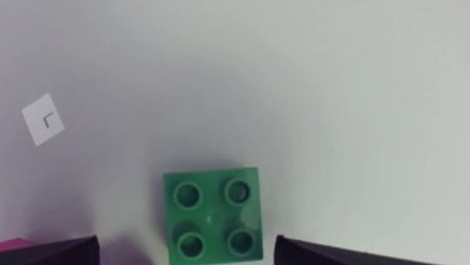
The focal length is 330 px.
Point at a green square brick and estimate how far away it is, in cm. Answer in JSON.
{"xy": [212, 218], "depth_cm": 10.8}
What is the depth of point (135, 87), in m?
0.13
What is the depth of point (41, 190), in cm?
12.8
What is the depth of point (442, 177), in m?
0.13
